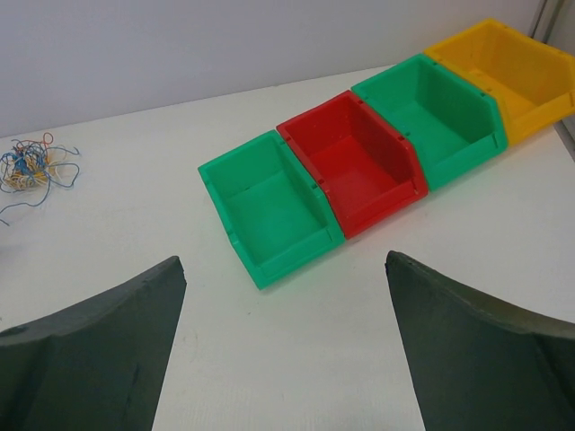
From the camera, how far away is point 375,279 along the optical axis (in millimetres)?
414

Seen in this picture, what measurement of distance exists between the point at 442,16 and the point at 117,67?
56.6 cm

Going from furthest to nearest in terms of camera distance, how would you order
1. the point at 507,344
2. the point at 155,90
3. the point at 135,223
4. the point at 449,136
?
1. the point at 155,90
2. the point at 135,223
3. the point at 449,136
4. the point at 507,344

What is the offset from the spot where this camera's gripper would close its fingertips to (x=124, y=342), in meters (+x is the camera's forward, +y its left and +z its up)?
(-0.055, 0.043, -0.016)

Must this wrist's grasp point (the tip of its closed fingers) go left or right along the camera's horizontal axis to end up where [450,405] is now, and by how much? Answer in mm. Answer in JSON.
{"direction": "right", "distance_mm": 45}

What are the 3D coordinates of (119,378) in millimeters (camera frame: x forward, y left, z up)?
(92, 45, -42)

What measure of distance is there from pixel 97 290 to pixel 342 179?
0.384m

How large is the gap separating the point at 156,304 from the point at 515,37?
1.913ft

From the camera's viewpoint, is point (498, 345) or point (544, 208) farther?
point (544, 208)

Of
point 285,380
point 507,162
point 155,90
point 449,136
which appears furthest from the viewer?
point 155,90

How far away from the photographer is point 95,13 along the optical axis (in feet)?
1.832

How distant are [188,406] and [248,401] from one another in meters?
0.069

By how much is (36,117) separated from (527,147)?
0.907m

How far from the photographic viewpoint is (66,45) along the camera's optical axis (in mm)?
603

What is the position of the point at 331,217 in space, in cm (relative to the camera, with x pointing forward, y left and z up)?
(41.0, -4.9, 0.3)

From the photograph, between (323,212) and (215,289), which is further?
(215,289)

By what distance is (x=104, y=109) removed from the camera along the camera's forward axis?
71.5 cm

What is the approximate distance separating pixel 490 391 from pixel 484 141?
1.428 ft

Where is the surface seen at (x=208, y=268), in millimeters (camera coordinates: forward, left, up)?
(473, 108, -66)

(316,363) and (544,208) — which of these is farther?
(544,208)

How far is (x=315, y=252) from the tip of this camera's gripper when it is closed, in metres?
0.271

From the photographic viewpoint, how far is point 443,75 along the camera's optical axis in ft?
1.540

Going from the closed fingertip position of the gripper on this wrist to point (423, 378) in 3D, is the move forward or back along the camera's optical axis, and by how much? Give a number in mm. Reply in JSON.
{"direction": "back", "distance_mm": 37}

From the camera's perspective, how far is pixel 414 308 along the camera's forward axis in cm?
11.8

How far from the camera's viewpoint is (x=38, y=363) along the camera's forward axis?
2.46 inches

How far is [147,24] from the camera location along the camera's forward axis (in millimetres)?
570

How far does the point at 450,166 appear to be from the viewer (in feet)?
1.416
